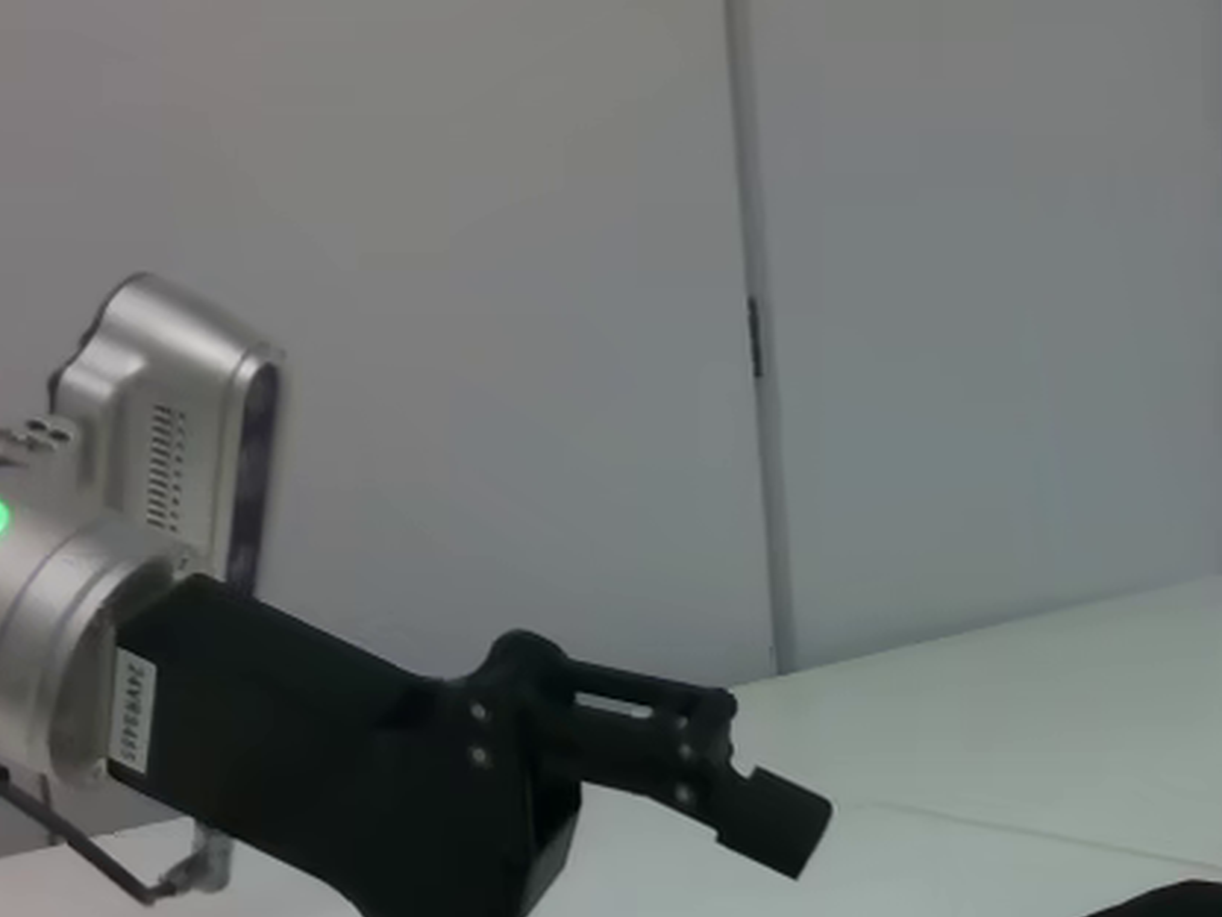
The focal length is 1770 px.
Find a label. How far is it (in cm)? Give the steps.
Location: (130, 736)
Opposite edges: (128, 767), (137, 656)
Apparent size = √((137 − 128)² + (767 − 656)²) = 111 px
True size ≈ 2.5 cm
Distance from the camera = focal length × true size / apparent size = 1770 × 2.5 / 111 = 39.9 cm
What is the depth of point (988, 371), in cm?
111.3
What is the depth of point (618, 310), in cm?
97.0
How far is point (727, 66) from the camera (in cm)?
98.0
